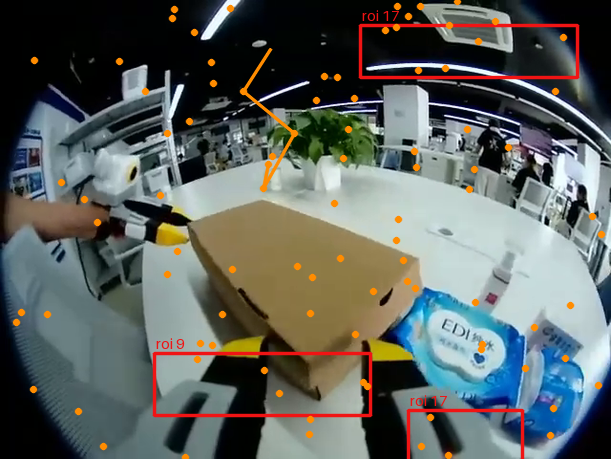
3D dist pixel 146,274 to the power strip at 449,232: 71.9 centimetres
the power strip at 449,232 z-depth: 41.0 centimetres
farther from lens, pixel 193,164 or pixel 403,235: pixel 193,164
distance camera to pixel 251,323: 14.2 centimetres
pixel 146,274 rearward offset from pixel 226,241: 11.9 centimetres
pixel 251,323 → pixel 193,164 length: 284.7 centimetres
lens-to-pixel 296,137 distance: 58.5 centimetres
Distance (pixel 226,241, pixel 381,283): 17.3 centimetres
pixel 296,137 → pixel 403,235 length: 45.0 centimetres
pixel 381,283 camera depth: 14.3 centimetres
